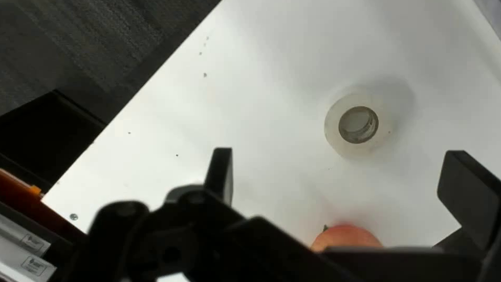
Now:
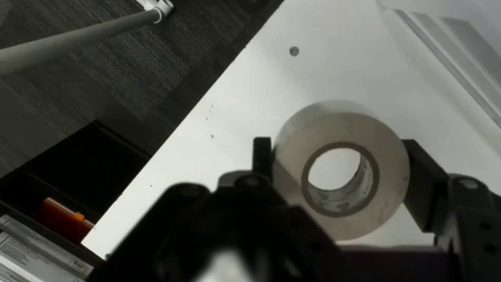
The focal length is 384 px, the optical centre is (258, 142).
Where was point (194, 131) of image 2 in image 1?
[182, 68]
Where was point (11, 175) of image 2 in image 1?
out of view
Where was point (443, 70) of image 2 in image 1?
[470, 6]
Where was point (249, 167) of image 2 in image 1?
[244, 114]
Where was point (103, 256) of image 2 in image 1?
[67, 217]
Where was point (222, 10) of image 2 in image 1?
out of view
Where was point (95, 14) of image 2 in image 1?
out of view
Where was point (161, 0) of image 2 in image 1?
out of view
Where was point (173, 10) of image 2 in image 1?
out of view
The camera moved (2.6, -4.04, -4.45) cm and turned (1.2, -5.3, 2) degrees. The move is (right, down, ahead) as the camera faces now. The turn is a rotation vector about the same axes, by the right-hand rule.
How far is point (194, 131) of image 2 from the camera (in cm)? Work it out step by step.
In image 1: (182, 68)
Lens distortion: small
Without the rotation = (182, 68) rotated by (-1.2, 5.3, -2) degrees = (216, 79)
Disparity in y = 79 - 131 = -52 px
Pixels from centre = 79 - 142 = -63 px
Depth = (focal length * move down - pixels from centre * move ahead) / disparity = (384 * (-4.04) - (-63) * (-4.45)) / (-52) = (-1551.36 - 280.35) / (-52) = -1831.71 / (-52) = 35.2 cm
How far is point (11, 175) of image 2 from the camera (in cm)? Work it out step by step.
In image 1: out of view, so can't triangulate
Depth: about 87.4 cm
